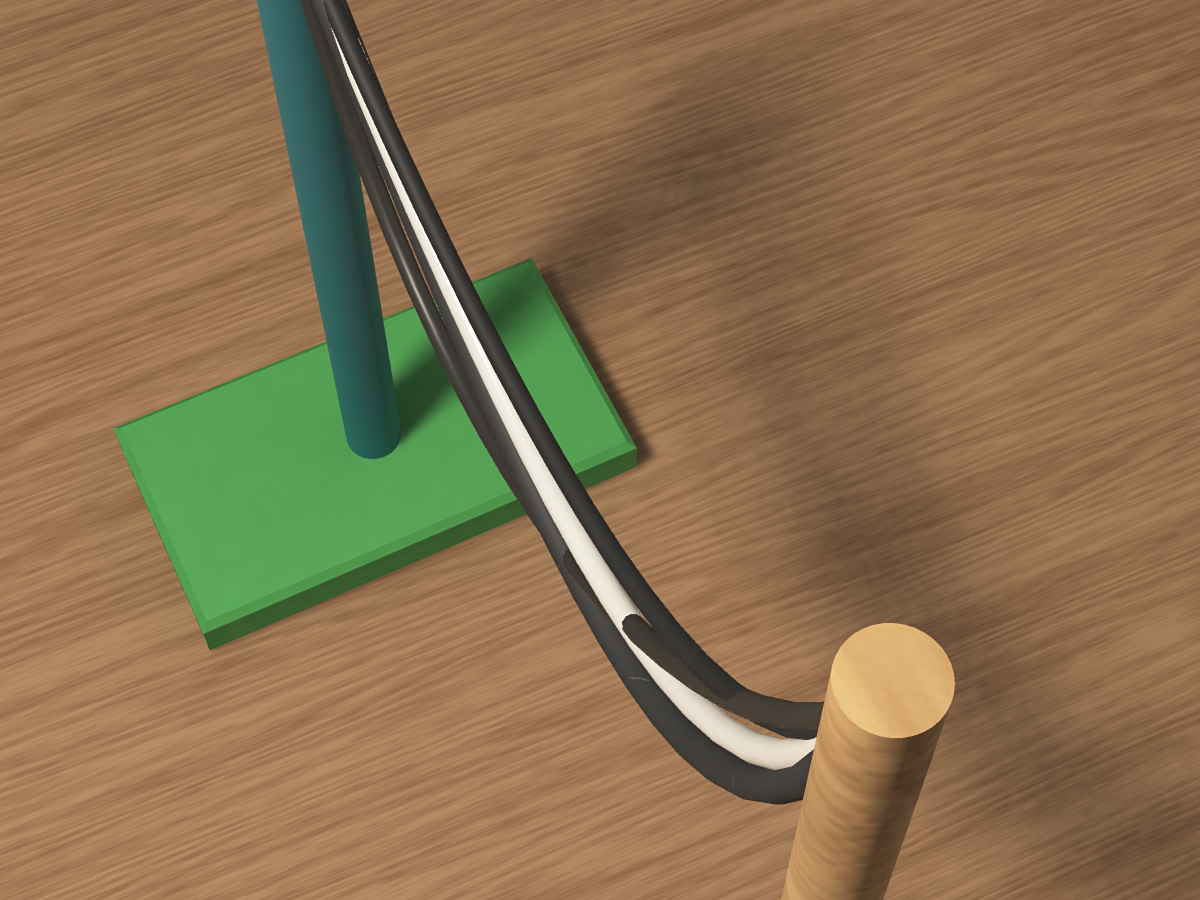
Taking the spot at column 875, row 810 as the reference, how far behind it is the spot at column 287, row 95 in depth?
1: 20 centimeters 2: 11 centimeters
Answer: 1
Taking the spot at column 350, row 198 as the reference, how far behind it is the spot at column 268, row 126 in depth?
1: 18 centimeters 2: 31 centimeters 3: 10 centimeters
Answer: 1
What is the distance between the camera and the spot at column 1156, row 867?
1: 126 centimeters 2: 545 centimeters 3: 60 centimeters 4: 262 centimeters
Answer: 3
